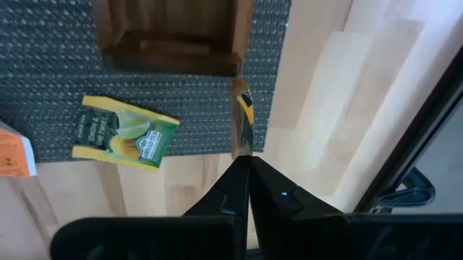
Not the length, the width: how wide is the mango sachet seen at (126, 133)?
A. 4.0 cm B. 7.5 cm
B. 7.5 cm
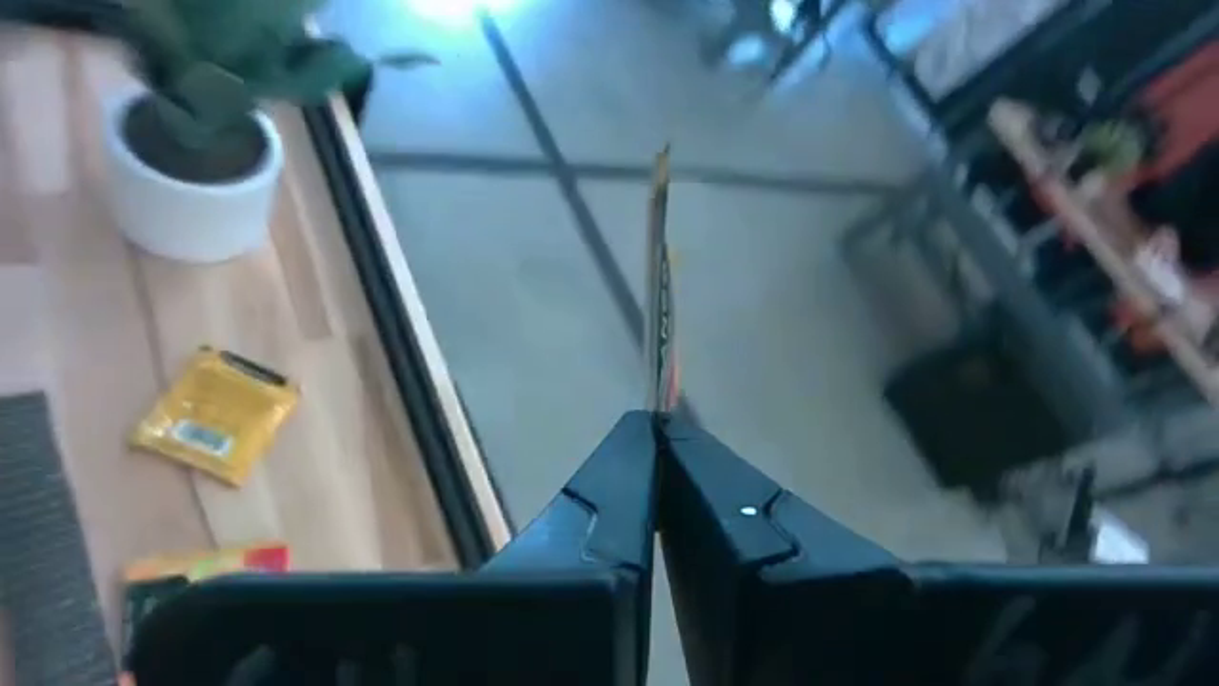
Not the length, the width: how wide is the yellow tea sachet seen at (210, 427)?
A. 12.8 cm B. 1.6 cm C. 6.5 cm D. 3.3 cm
C. 6.5 cm
